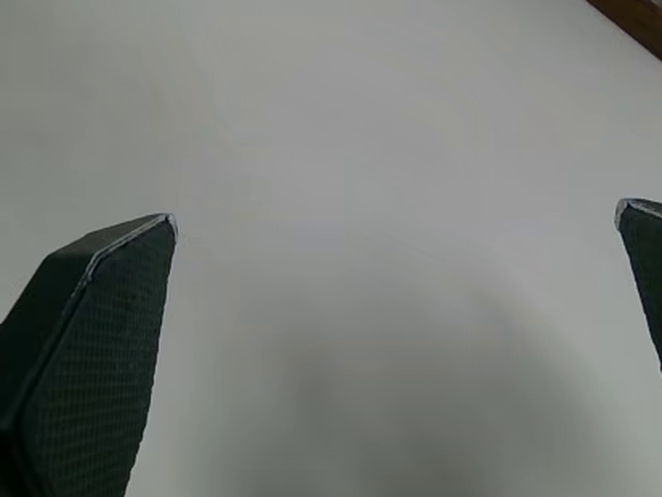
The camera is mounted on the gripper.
Quick one: depth of the spot at (651, 238), in cm? A rough figure will do. Spell it out.
Answer: nine centimetres
Estimate depth: the spot at (124, 361). Give it in cm. A rough figure will do. Spell it out.
Answer: eight centimetres
In this picture, how far from the camera is the spot at (600, 10), in cm? A rough figure will do. Spell it out.
Answer: forty-six centimetres
Camera distance of the spot at (101, 252), in cm? A rough figure will do. Spell it out.
Answer: eight centimetres
Estimate the distance between the camera and the spot at (114, 446). Give it in cm. A rough figure will do. Spell it out.
Answer: eight centimetres
Find the depth of the spot at (104, 290). Give it in cm. A rough figure will do. Spell it out.
Answer: eight centimetres
